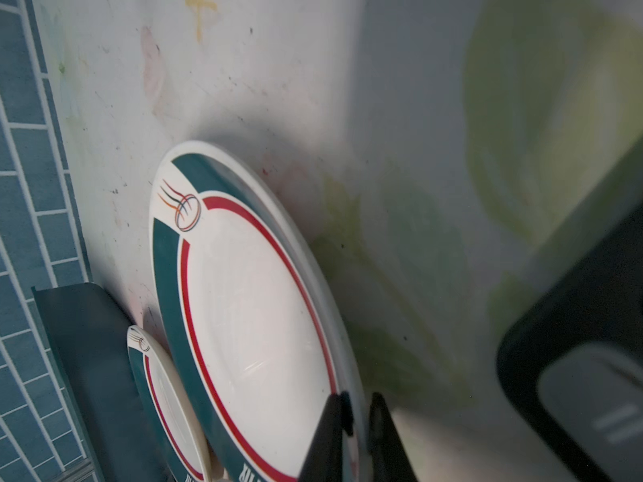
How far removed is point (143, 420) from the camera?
1.235 ft

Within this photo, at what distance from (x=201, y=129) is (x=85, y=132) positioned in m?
0.269

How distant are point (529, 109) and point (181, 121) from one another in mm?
168

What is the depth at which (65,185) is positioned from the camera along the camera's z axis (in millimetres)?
489

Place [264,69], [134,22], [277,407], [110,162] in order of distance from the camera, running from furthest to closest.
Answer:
[110,162] → [134,22] → [277,407] → [264,69]

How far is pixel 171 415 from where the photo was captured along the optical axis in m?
0.305

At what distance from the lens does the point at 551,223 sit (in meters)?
0.052

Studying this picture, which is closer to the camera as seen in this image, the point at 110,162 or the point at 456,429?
the point at 456,429

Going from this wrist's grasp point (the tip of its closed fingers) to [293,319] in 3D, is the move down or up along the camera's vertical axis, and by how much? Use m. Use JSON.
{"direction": "up", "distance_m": 0.023}

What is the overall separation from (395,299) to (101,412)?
40.7 cm

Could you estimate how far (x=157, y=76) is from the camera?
17.3 centimetres

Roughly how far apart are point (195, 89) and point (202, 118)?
0.043 feet

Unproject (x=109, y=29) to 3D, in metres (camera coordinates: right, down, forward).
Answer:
(-0.143, -0.135, 0.211)

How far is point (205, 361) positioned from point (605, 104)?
0.731 ft

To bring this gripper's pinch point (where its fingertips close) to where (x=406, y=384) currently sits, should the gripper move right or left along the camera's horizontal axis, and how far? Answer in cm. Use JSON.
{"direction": "right", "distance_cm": 1.9}

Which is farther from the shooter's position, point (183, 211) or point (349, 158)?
point (183, 211)

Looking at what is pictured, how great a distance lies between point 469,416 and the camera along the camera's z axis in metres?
0.073

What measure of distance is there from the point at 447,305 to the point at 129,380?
1.381 ft

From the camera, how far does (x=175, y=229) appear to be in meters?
0.173

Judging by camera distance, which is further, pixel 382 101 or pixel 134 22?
pixel 134 22

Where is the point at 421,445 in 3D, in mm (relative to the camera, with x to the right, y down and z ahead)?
(35, 66, 87)

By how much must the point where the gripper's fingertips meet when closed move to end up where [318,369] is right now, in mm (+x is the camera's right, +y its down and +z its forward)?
(-10, -5, 18)

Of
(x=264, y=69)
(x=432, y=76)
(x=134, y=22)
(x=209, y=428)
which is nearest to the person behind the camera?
(x=432, y=76)

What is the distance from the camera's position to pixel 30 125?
1.427 feet

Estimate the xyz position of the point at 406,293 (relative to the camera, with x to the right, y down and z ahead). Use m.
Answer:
(0.027, 0.015, 0.080)

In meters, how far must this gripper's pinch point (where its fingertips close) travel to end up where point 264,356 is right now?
0.060

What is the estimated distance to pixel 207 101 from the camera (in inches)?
5.51
